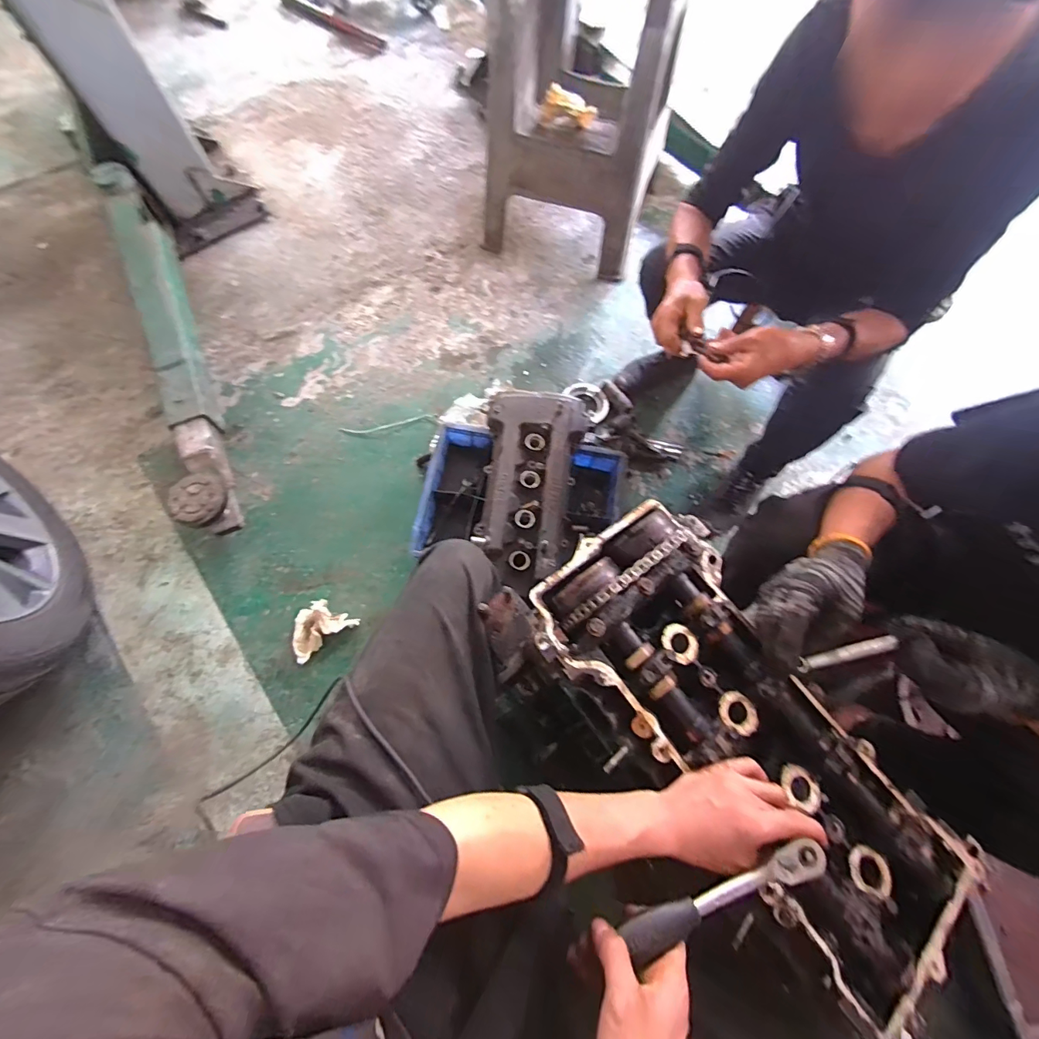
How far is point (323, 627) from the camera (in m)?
0.945
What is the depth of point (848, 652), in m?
0.465
